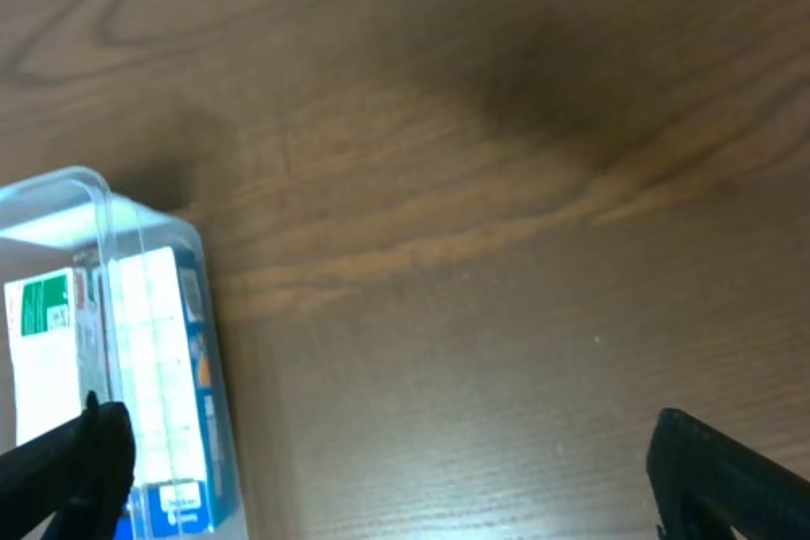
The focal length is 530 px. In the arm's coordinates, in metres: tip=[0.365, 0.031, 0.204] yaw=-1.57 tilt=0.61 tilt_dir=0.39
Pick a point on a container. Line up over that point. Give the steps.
Container: at (50, 223)
Going straight down, the gripper lands at: (487, 366)
Offset right in the image ~ -0.233 m
Offset up in the image ~ 0.077 m
Image right, in the arm's axes = (cos(yaw), sin(yaw)) = (cos(-1.57), sin(-1.57)) = (0.001, -1.000)
Image up, in the arm's axes = (-sin(yaw), cos(yaw)) = (1.000, 0.001)
Move = offset right * image right + offset up * image up = -0.233 * (0.001, -1.000) + 0.077 * (1.000, 0.001) = (0.077, 0.233) m
Goal = tip + move = (0.365, 0.031) + (0.077, 0.233) = (0.442, 0.264) m
Length of the move = sqrt(0.077**2 + 0.233**2) = 0.245 m
Lined up before the move (within 0.02 m)? 0.245 >= 0.02, so no
